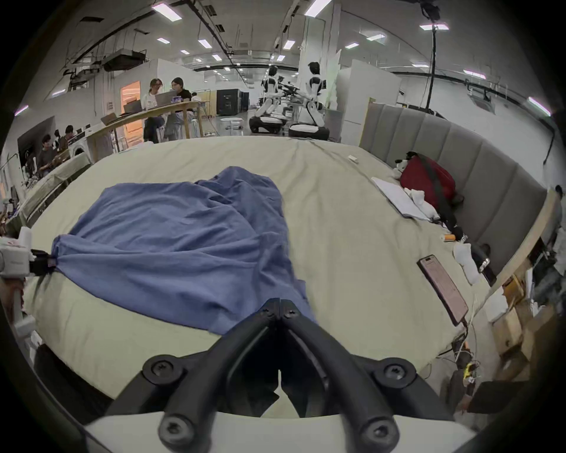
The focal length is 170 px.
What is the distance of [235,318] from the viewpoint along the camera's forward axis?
0.563 ft

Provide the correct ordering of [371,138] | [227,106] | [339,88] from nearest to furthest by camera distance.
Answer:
[371,138]
[339,88]
[227,106]

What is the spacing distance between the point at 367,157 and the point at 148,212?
3.223ft

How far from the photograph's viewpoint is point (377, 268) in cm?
25.4

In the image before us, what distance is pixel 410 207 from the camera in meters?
0.43

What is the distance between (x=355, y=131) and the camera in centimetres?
260.5

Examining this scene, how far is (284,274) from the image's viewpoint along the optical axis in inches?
8.45

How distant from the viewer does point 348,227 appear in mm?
329

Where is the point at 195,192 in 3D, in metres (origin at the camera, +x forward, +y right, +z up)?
(0.334, -0.192, 0.076)

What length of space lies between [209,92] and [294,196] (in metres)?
8.27

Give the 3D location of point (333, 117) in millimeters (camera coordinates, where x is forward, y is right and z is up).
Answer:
(2870, 1040, 2233)

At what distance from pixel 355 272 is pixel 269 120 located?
3690mm

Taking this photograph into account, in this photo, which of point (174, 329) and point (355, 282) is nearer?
point (174, 329)

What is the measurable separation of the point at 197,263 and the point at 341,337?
210mm

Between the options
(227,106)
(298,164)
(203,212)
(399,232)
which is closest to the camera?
(203,212)

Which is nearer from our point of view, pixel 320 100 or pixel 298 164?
pixel 298 164

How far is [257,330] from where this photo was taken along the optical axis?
2.95 inches

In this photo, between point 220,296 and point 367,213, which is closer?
point 220,296

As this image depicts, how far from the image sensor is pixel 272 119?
10.229 ft

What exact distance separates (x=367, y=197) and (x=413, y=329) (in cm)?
36.8

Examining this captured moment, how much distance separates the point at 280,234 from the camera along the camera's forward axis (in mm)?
279

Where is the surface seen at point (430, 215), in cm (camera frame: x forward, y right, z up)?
(40.6, 47.7, 3.7)

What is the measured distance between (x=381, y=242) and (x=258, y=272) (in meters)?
0.25
